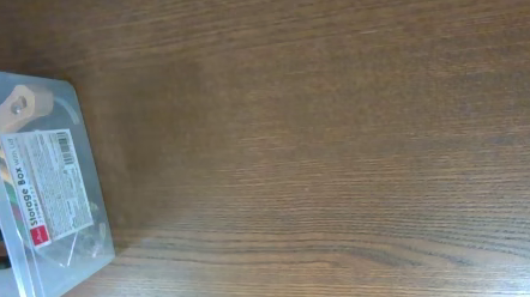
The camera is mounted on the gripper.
Prompt: Okay, and how long is the white label? Report lengths in cm. Digits only.
Response: 8.0

